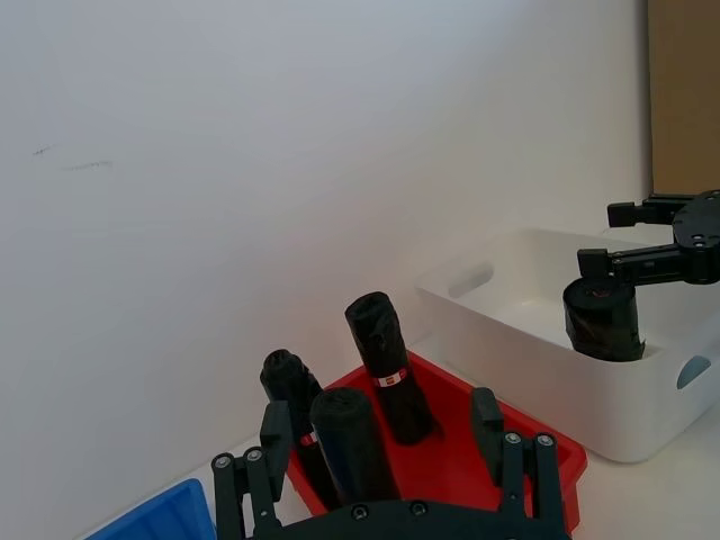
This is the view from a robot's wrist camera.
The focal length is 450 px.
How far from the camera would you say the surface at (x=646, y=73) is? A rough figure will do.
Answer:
Depth: 0.77 metres.
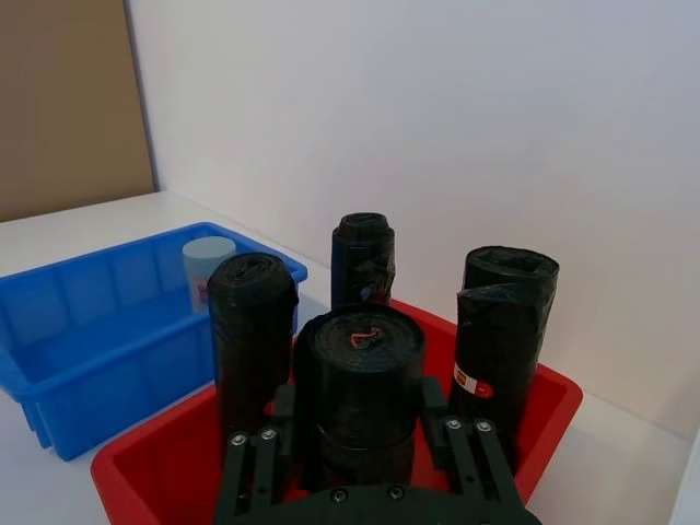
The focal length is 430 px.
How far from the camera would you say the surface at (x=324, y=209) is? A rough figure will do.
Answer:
Depth: 0.53 metres.
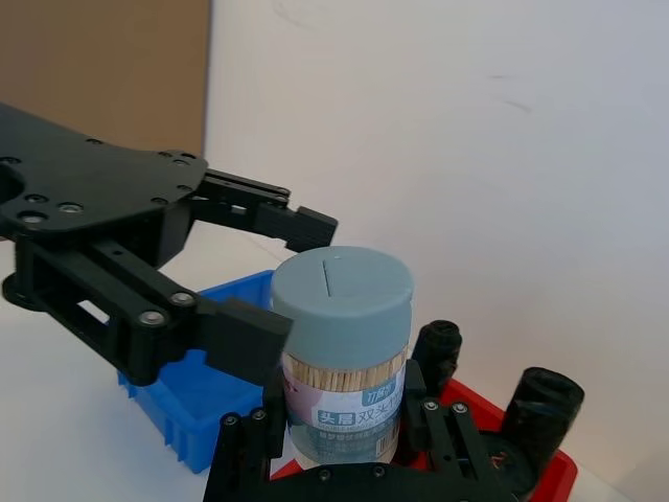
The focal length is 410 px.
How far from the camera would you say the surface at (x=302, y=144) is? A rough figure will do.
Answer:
Depth: 0.66 metres.
